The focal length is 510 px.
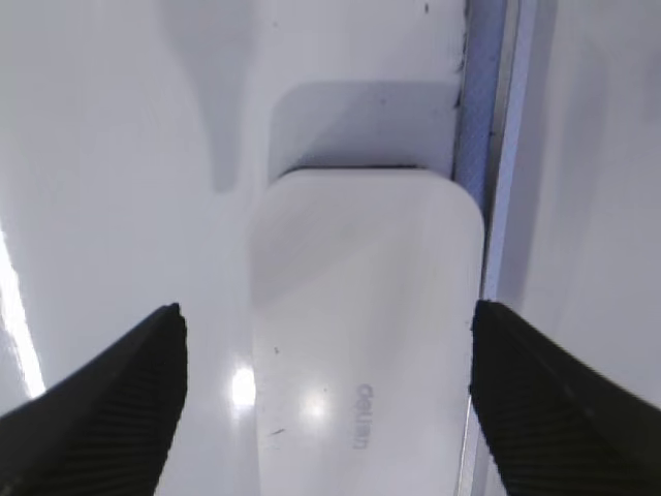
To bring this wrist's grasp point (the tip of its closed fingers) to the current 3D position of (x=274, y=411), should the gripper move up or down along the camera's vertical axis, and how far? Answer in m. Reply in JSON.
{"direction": "down", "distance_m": 0.032}

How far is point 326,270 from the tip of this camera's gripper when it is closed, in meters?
0.027

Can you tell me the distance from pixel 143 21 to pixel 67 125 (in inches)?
1.53

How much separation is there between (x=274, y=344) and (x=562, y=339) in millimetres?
109

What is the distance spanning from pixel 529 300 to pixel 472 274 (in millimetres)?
48

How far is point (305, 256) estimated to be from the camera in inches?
5.60

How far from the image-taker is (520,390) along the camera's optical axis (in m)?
0.093

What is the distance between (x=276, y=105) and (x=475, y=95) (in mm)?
59

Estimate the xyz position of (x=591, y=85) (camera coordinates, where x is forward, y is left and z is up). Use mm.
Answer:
(153, -77, 43)

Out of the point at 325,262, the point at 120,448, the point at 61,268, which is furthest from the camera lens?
the point at 61,268

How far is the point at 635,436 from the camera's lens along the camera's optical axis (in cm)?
6.8

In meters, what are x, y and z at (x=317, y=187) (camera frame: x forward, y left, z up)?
(0.136, 0.004, 0.011)

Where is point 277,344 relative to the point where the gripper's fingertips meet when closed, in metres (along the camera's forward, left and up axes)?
(0.031, 0.016, -0.009)

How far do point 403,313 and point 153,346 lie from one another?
2.96 inches

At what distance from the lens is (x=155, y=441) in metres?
0.101

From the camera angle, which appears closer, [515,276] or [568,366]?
[568,366]

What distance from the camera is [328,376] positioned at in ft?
0.514

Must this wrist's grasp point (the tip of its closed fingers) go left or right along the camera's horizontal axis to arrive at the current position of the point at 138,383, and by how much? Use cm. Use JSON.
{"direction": "left", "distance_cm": 3.4}

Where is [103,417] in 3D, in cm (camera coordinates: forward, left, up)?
(7.9, 3.6, -2.9)

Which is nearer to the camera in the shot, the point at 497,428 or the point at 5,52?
the point at 497,428

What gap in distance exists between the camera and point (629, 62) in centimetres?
15.1

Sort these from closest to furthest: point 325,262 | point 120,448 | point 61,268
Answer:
point 120,448 < point 325,262 < point 61,268

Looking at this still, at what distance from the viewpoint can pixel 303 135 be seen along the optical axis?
0.154m

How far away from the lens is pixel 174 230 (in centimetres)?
16.5

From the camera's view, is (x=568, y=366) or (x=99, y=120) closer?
(x=568, y=366)

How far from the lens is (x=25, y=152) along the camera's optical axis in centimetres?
15.4
